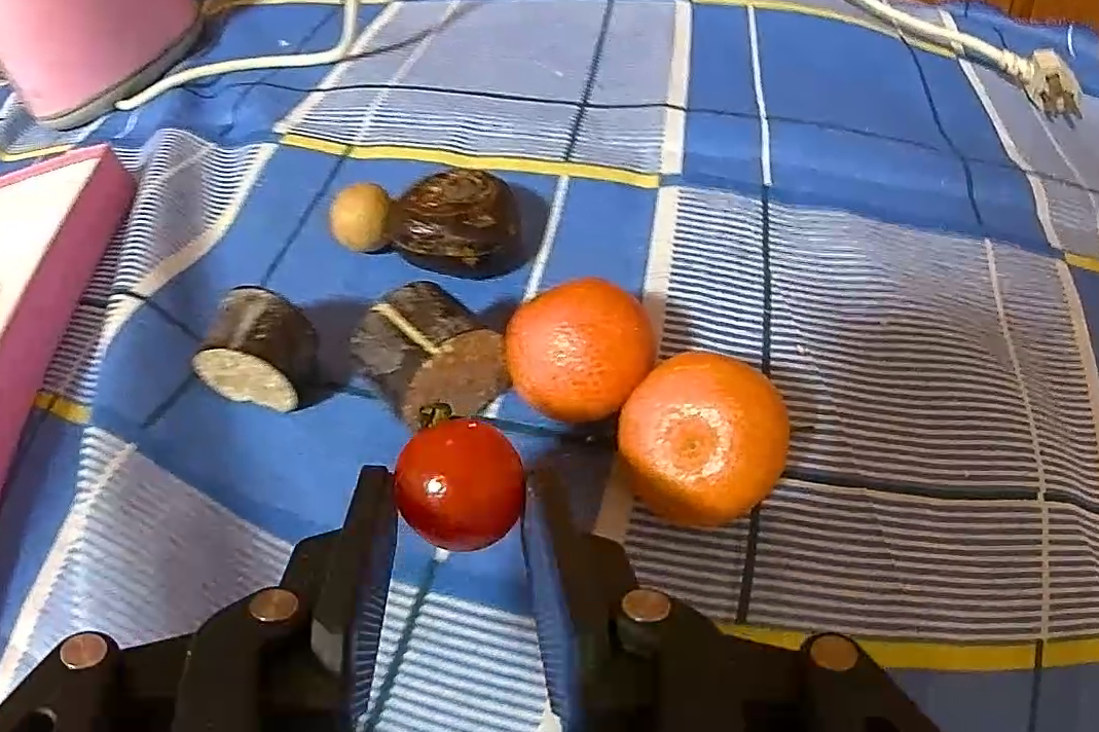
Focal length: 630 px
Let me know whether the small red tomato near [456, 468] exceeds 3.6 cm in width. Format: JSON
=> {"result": false}
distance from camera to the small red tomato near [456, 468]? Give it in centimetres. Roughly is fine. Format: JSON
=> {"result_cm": 11}
